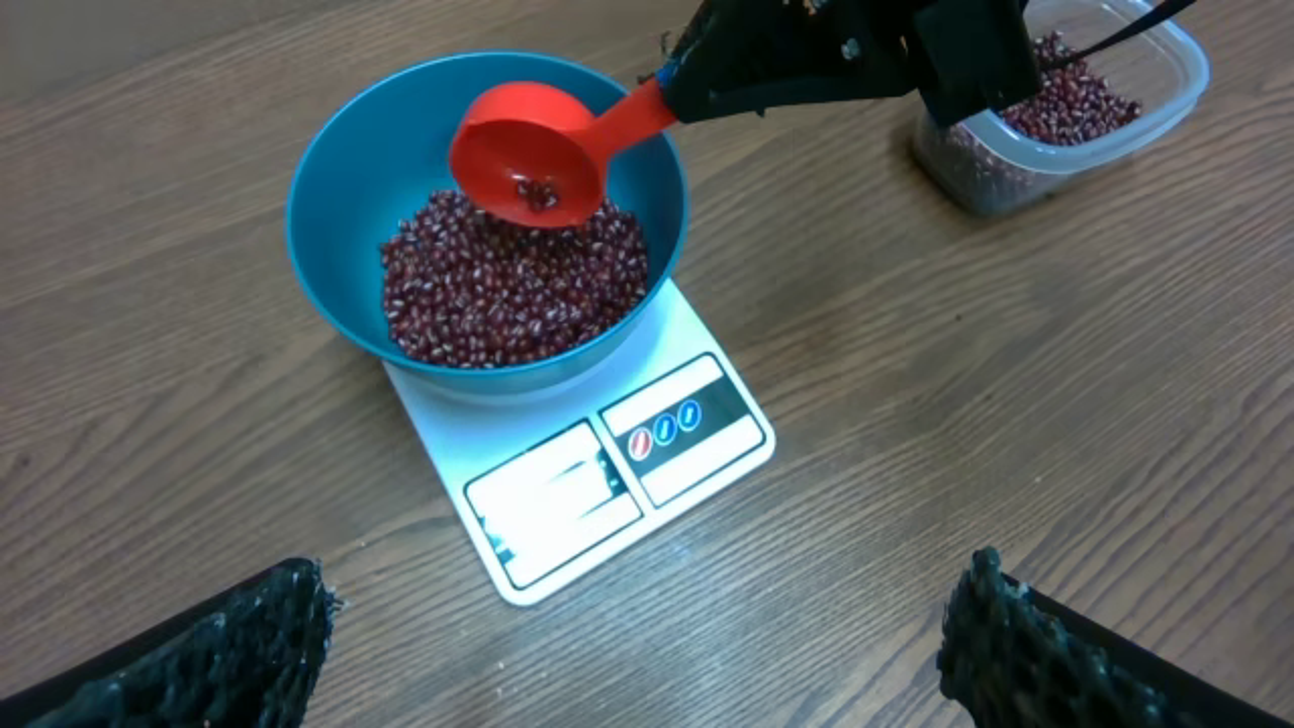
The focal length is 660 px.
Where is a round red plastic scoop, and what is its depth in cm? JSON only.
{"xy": [532, 138], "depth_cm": 25.6}
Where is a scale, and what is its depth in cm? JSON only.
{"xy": [581, 462], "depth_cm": 31.5}
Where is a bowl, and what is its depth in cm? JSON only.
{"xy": [375, 162], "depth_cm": 31.3}
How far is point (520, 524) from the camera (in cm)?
30.3
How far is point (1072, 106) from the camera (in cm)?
42.1
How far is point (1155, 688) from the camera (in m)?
0.062
